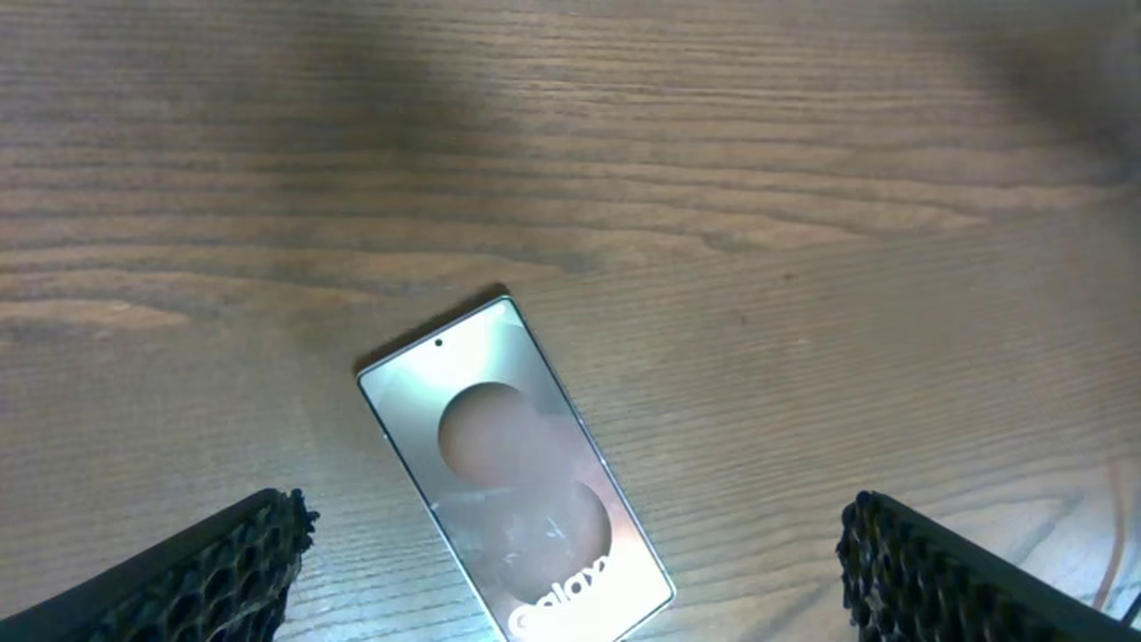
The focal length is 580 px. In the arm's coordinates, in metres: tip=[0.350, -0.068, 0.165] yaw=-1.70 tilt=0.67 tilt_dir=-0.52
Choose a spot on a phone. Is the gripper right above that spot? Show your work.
Phone: pixel (476, 416)
Spot straight below the gripper: (461, 455)
Gap right in the picture ≈ 0.005 m
Gap up in the picture ≈ 0.017 m
Picture right, in the arm's axes = (cos(yaw), sin(yaw)) = (cos(-1.70), sin(-1.70)) = (-0.129, -0.992)
Picture up, in the arm's axes = (-sin(yaw), cos(yaw)) = (0.992, -0.129)
Move = gap right * picture right + gap up * picture up = 0.005 * (-0.129, -0.992) + 0.017 * (0.992, -0.129) = (0.016, -0.007) m
New position = tip + move = (0.350, -0.068) + (0.016, -0.007) = (0.366, -0.075) m
Distance to move = sqrt(0.016^2 + (-0.007)^2) = 0.017 m
Lined up (within 0.02 m)? 0.017 < 0.02, so yes
